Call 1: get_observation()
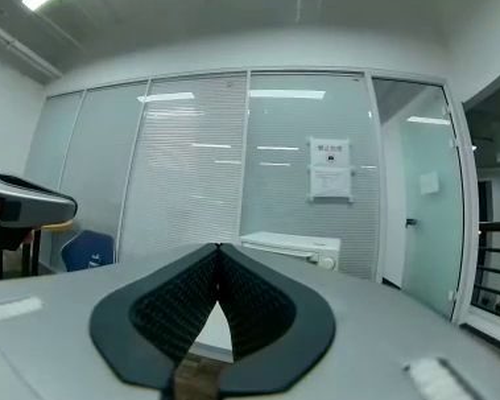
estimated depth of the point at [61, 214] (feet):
0.5
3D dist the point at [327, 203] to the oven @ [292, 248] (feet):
2.7
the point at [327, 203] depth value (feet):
4.8
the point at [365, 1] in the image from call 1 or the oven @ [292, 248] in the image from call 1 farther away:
point at [365, 1] in the image from call 1
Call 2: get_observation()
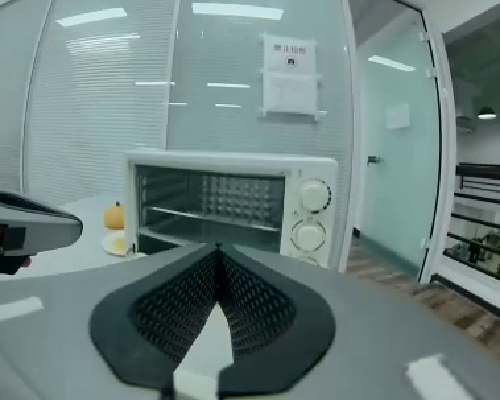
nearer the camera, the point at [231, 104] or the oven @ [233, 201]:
oven @ [233, 201]
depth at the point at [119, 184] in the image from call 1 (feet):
5.4
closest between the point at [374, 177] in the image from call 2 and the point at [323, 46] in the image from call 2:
point at [323, 46] in the image from call 2
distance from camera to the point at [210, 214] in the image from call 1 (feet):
5.1
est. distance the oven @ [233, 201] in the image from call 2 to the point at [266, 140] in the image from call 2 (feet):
1.8
